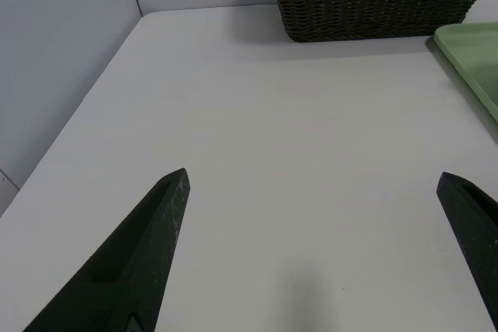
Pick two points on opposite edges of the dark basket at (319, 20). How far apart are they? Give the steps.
Real span ~ 23.4 cm
Opposite edges: (283, 20), (461, 20)
Span in the image = 461 - 283 = 178 px
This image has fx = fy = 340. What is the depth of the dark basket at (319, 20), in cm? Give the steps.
Depth = focal length * real span / span in the image = 340 * 23.4 / 178 = 44.7 cm
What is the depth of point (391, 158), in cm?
28.6
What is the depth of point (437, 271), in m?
0.212
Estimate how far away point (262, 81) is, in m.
0.389
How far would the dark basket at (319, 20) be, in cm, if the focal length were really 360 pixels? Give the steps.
Depth = focal length * real span / span in the image = 360 * 23.4 / 178 = 47.3 cm
